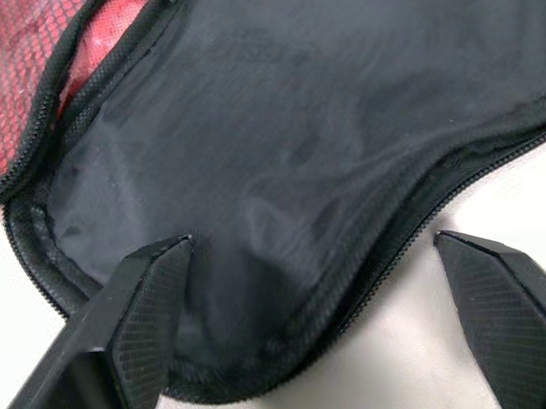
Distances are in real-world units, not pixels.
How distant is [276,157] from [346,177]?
0.076 feet

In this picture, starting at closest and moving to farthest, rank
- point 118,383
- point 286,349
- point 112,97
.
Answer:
point 118,383
point 286,349
point 112,97

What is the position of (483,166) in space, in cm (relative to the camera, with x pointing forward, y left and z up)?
(11.3, -6.3, 1.1)

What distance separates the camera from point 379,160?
11.6 cm

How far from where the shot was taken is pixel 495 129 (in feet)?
0.38

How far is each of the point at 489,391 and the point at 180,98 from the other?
0.433 feet

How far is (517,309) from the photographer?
0.07 m

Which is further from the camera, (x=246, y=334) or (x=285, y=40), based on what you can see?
(x=285, y=40)

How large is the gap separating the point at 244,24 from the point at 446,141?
0.09 m

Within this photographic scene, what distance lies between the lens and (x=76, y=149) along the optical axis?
0.13 m

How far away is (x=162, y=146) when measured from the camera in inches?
5.05

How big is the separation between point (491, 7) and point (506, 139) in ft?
0.18

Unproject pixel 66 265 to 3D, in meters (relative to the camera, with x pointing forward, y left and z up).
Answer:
(0.117, 0.065, -0.019)

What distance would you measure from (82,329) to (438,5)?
0.496 ft

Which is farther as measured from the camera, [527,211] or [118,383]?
[527,211]

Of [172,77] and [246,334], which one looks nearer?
[246,334]

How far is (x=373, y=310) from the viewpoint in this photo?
10.6 centimetres

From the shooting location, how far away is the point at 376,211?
10.8 centimetres

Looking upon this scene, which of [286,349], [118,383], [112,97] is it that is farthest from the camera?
[112,97]

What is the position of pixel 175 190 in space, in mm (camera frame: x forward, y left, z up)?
(121, 31, 4)

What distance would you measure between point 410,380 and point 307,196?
5.9 centimetres

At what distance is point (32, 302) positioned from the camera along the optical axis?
0.393 feet

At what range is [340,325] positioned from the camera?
101mm
